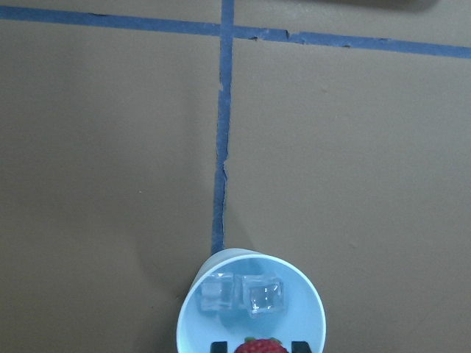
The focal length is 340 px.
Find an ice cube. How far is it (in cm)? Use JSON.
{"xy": [218, 284], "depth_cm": 24.1}
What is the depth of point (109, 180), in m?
0.249
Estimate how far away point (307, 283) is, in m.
0.182
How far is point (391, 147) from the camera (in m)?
0.277
